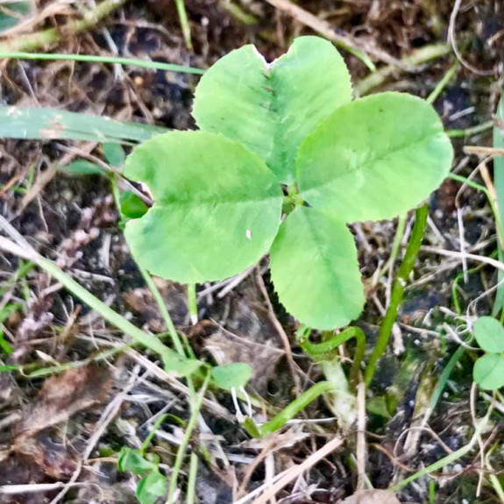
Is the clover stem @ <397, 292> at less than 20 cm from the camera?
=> Yes
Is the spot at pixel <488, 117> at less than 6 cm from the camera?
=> No
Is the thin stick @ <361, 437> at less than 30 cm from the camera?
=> Yes
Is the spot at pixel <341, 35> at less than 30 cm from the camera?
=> Yes
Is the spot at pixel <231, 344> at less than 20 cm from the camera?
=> Yes
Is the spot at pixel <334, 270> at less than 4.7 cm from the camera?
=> No
